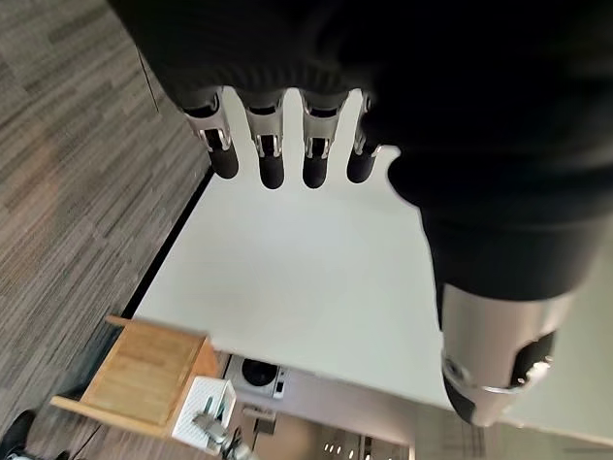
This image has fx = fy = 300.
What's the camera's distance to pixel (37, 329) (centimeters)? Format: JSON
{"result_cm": 82.6}

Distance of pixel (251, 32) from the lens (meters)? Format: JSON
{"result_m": 0.064}

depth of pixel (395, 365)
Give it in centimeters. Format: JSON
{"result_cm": 114.5}

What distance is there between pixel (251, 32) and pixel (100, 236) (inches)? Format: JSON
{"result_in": 44.6}

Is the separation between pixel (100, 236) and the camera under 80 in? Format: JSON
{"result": true}

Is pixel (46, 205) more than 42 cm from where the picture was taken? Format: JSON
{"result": true}

